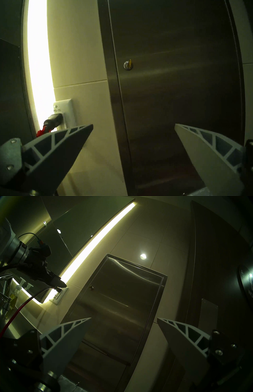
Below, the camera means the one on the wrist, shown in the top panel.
Operator: Who's closer to the camera, the surface at (45, 4) or the surface at (220, 138)?
Robot: surface at (220, 138)
Operator: Who's closer to the camera, the surface at (148, 132) or the surface at (22, 137)?
Robot: surface at (22, 137)
Operator: Who's closer to the camera, the surface at (168, 123) or the surface at (27, 67)?
Robot: surface at (27, 67)
Operator: How far does the camera sit from the small brass key at (129, 64)? Answer in centimeters. Round it.
Robot: 29
